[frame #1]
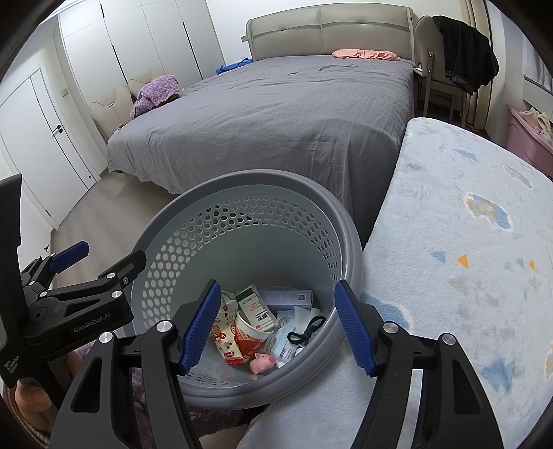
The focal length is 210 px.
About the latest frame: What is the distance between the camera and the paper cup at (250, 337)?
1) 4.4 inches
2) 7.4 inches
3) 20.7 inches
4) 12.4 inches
4) 12.4 inches
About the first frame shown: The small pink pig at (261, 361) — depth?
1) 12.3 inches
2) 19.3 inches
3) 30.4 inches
1) 12.3 inches
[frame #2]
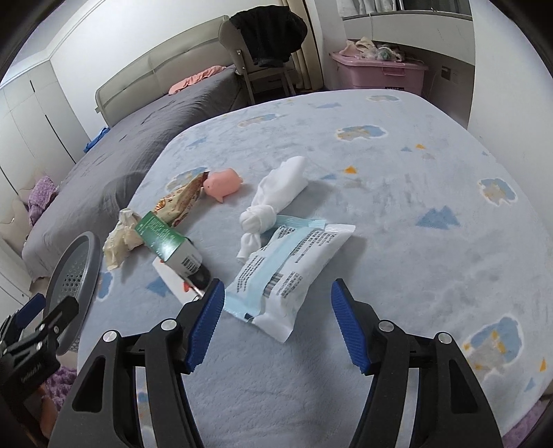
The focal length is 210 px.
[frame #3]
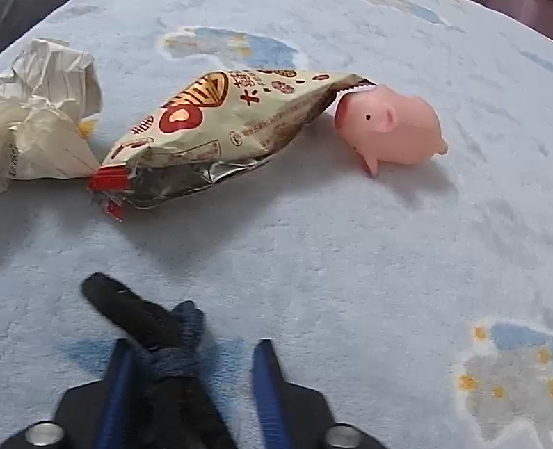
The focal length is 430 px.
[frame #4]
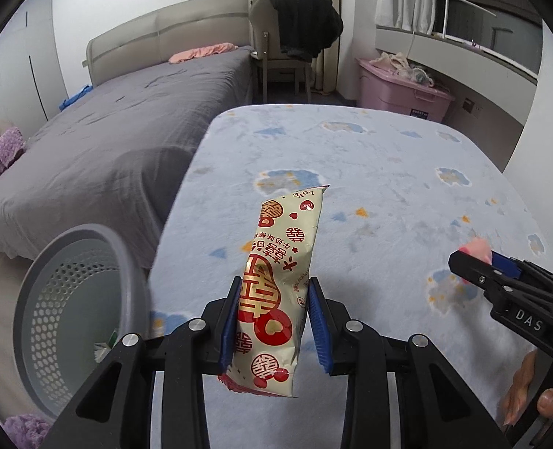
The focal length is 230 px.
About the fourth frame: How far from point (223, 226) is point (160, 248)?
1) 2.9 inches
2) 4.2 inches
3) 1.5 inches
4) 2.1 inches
1) 2.9 inches
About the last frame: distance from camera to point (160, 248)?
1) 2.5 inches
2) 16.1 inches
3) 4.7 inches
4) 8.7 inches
4) 8.7 inches
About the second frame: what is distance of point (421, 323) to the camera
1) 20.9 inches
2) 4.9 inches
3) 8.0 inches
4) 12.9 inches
2) 4.9 inches
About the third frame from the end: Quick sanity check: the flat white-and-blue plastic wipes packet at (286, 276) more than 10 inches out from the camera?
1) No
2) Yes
1) No
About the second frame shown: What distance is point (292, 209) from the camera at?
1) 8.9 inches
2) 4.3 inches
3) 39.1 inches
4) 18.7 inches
1) 8.9 inches
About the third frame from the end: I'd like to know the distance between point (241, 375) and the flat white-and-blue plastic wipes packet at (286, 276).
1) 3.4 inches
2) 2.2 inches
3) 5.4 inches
1) 3.4 inches
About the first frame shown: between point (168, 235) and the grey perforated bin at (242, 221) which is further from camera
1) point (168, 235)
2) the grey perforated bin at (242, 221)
2) the grey perforated bin at (242, 221)
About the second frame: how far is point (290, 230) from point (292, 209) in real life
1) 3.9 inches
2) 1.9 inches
2) 1.9 inches
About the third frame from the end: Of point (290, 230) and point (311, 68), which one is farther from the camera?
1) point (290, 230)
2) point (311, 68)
2) point (311, 68)
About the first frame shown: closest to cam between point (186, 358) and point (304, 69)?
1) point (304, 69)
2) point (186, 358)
2) point (186, 358)
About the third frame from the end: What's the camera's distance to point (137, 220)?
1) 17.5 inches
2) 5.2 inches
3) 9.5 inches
3) 9.5 inches
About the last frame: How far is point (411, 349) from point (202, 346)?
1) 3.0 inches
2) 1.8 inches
1) 3.0 inches
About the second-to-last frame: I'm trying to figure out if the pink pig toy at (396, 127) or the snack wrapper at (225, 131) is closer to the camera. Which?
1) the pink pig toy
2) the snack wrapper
2) the snack wrapper
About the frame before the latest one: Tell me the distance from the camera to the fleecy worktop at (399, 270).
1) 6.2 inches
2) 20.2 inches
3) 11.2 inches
1) 6.2 inches
